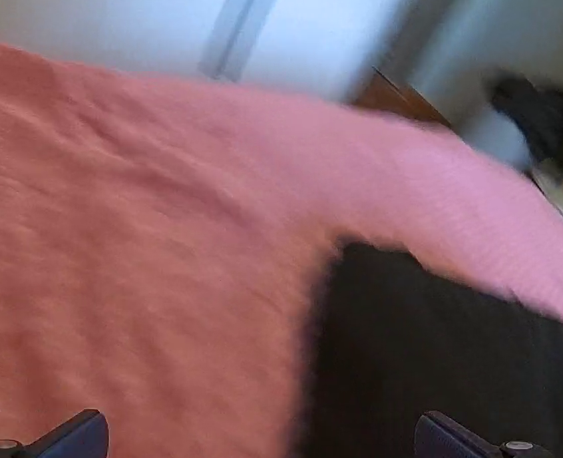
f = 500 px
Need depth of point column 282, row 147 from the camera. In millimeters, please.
around 517 millimeters
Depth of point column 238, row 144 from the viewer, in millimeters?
around 484 millimeters
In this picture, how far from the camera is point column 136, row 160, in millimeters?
around 402 millimeters
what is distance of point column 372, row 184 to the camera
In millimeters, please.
around 539 millimeters
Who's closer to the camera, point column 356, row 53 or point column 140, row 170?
point column 140, row 170
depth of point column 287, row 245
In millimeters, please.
around 400 millimeters
